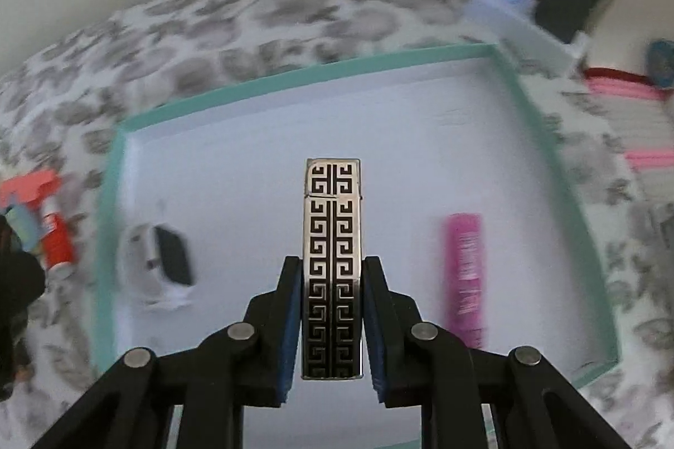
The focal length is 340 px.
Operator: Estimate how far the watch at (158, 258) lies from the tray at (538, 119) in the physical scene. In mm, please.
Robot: A string stretched from the tray at (538, 119) to the watch at (158, 258) would measure 244 mm.
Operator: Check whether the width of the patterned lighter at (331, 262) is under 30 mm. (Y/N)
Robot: Y
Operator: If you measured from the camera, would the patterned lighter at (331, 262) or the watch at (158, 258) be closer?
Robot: Of the patterned lighter at (331, 262) and the watch at (158, 258), nearest the camera position is the patterned lighter.
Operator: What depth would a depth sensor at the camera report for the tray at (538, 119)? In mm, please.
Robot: The distance from the camera to the tray at (538, 119) is 190 mm.
